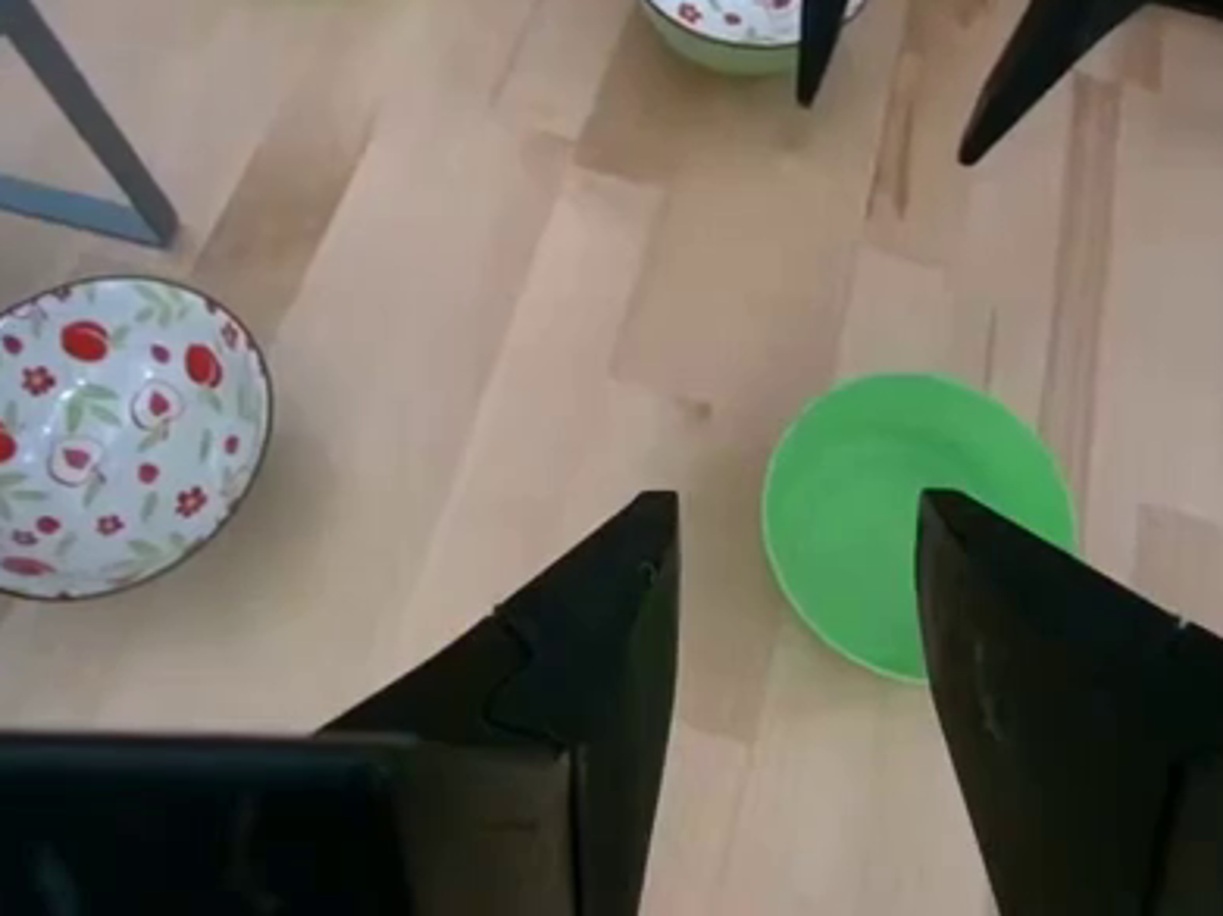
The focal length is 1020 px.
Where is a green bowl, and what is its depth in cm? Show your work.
Position in the image: (899, 436)
Edge pixels: (794, 605), (1015, 416)
Size in the image = √((1015 − 794)² + (605 − 416)²) = 291 px
Real size ≈ 11.6 cm
Depth = focal length × real size / size in the image = 1020 × 11.6 / 291 = 40.7 cm
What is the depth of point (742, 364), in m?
0.45
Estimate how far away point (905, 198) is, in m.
0.50
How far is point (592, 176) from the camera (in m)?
0.49
